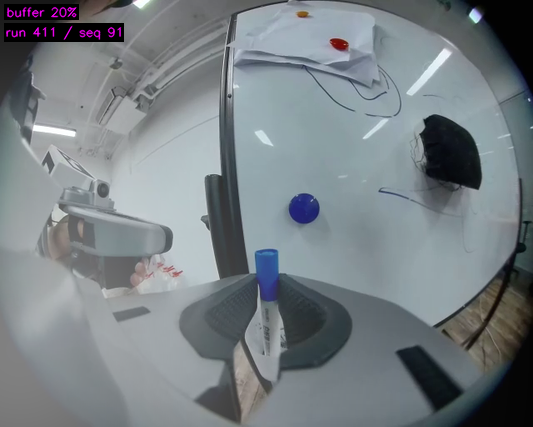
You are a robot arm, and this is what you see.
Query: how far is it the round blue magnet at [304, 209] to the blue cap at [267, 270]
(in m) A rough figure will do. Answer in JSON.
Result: {"answer_m": 0.06}
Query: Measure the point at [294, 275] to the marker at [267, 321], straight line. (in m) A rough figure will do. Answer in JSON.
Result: {"answer_m": 0.06}
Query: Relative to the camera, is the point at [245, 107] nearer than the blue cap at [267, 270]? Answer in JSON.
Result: {"answer": false}
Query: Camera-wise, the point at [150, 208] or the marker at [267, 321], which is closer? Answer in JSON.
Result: {"answer": "marker at [267, 321]"}
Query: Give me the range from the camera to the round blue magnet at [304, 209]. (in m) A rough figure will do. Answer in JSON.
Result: {"answer_m": 0.12}
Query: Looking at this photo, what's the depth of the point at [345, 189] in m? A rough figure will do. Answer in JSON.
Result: {"answer_m": 0.11}
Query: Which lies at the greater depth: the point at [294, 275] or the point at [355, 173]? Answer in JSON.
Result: {"answer": "point at [294, 275]"}
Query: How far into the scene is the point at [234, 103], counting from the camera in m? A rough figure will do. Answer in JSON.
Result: {"answer_m": 0.13}
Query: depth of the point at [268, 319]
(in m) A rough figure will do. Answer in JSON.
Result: {"answer_m": 0.09}
